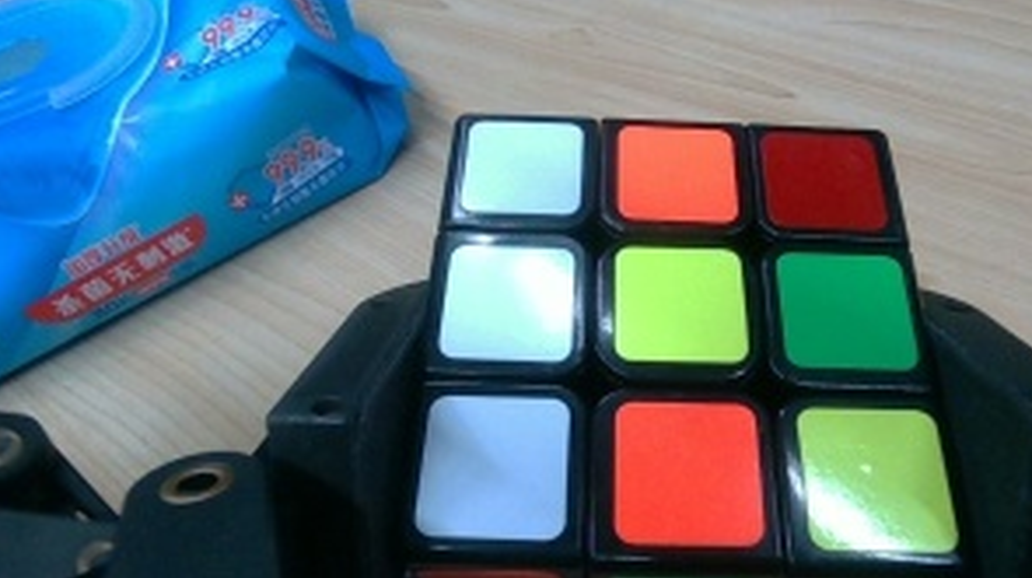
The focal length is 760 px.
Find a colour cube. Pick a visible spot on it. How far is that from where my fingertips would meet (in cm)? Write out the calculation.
Where the fingertips would meet: pixel (643, 348), depth ≈ 11.2 cm
Colour cube: pixel (680, 467), depth ≈ 8.1 cm
Forward = object depth - fingertip depth = 8.1 - 11.2 = -3.1 cm
Right of the fingertips ≈ 0.1 cm
Down from the fingertips ≈ 1.1 cm
Total distance = √(forward² + right² + down²) = √((-3.1)² + 0.1² + 1.1²) = 3.3 cm
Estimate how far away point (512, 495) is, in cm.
7.9
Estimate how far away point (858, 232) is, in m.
0.095
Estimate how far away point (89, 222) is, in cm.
24.1
